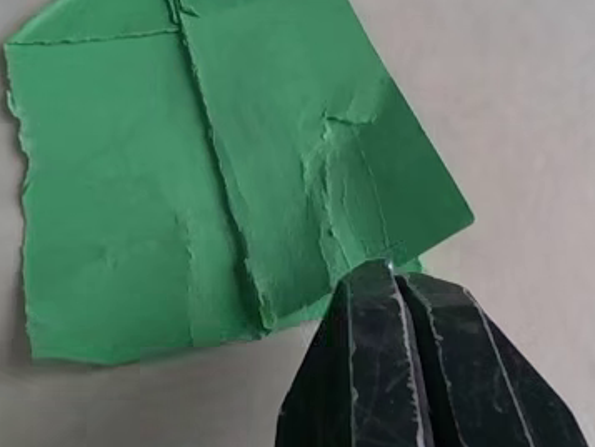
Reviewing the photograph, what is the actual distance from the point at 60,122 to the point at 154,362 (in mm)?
54

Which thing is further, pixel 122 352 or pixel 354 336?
pixel 122 352

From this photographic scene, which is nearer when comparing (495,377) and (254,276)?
(495,377)

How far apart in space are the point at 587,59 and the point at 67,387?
129 mm

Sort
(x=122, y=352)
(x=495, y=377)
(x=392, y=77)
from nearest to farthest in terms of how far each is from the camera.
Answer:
(x=495, y=377)
(x=122, y=352)
(x=392, y=77)

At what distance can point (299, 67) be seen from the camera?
0.476 ft

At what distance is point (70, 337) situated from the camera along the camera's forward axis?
11.8 cm

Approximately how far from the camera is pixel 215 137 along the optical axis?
13.7 cm

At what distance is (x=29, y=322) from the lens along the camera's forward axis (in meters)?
0.12

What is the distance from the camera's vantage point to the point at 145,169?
133mm

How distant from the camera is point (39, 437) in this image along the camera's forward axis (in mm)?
112

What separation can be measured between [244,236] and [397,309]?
0.183ft

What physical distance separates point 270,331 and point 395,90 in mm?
60

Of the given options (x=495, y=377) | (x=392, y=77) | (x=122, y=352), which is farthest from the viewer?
(x=392, y=77)

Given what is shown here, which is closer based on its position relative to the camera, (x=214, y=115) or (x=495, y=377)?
(x=495, y=377)

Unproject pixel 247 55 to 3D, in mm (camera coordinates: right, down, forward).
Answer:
(-11, -37, 146)

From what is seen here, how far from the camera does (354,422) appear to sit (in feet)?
0.20

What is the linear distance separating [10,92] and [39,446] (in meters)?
0.07

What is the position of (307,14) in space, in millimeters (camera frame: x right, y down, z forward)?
(3, -49, 152)

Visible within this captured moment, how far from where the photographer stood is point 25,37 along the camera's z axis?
0.479 feet

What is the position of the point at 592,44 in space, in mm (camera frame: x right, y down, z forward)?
(70, -42, 147)

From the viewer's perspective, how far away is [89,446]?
4.40 inches

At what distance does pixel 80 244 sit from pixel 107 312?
0.049 feet
